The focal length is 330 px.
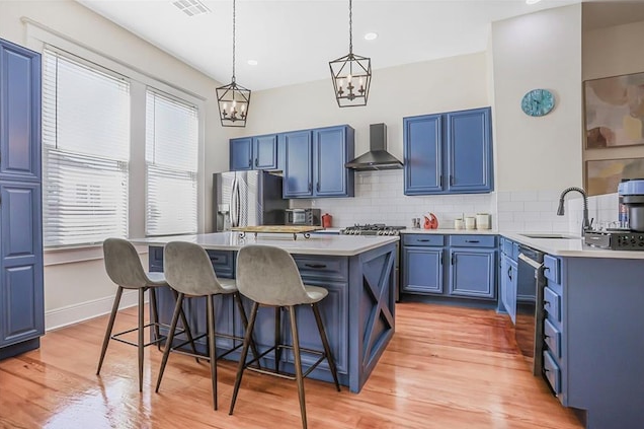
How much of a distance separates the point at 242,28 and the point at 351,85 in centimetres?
227

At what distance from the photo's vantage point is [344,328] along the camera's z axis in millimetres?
2095

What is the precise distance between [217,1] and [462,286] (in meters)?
4.13

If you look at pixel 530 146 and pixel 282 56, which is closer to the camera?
pixel 530 146

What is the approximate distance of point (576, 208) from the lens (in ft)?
11.0

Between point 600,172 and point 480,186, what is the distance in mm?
1231

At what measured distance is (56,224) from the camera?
333cm

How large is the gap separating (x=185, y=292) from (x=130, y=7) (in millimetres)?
3232

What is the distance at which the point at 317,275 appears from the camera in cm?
218

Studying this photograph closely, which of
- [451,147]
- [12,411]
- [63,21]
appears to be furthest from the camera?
[451,147]

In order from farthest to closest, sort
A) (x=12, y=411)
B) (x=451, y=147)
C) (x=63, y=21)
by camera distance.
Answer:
1. (x=451, y=147)
2. (x=63, y=21)
3. (x=12, y=411)

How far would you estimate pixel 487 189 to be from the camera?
4.09m

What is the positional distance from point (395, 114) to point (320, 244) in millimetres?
3379

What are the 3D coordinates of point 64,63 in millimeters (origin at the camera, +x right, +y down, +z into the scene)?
(-2626, -1537, 3403)

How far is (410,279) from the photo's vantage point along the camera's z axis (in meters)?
4.23

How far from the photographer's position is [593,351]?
5.57 feet

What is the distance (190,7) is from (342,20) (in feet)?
5.32

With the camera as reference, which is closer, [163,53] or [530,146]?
[530,146]

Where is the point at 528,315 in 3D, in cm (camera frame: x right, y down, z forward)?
(142, 70, 230)

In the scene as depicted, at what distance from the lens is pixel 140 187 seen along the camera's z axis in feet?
13.7

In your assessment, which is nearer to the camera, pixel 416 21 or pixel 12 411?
pixel 12 411

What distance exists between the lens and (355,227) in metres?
4.71

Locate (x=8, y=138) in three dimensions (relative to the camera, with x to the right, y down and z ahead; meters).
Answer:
(-2.38, -0.58, 2.54)
